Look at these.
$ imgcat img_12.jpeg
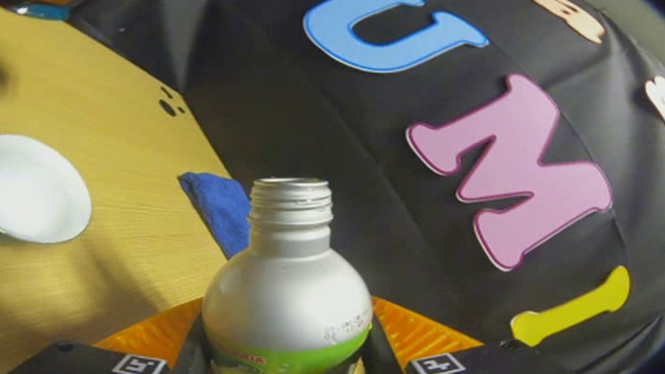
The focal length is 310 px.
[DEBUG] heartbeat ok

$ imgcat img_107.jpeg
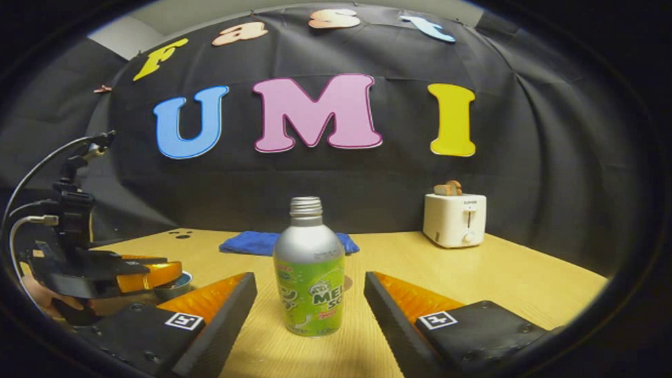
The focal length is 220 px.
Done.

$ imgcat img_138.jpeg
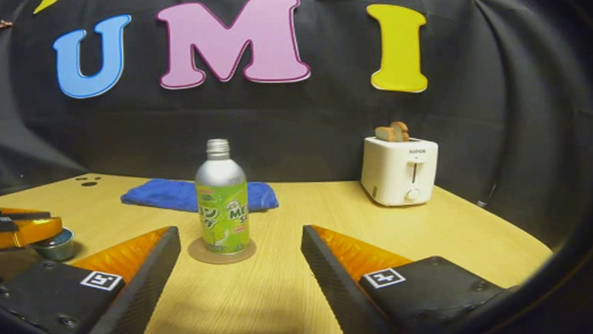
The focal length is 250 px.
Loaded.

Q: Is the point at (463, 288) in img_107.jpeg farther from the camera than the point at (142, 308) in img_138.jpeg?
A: Yep
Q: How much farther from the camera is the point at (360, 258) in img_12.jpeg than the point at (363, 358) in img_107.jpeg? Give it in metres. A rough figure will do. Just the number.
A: 0.38
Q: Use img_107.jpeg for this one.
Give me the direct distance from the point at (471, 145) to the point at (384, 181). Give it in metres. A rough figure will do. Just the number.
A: 0.33
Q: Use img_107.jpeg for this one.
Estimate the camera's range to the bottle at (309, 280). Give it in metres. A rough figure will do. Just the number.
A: 0.16
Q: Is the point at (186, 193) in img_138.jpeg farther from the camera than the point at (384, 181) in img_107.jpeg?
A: Nope
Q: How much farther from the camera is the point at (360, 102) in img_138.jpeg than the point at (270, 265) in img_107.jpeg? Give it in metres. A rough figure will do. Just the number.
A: 0.13
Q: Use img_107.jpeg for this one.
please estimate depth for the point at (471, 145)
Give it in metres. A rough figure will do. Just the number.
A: 0.59
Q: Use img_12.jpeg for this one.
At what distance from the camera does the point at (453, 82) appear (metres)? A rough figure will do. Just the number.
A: 0.46
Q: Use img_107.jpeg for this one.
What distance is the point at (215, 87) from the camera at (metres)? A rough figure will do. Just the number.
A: 0.54
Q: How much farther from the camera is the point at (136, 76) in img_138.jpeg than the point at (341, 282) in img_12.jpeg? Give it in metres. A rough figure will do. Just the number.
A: 0.37
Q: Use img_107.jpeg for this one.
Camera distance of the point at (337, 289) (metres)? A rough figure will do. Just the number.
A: 0.18
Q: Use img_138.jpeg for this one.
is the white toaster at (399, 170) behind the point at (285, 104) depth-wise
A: Nope
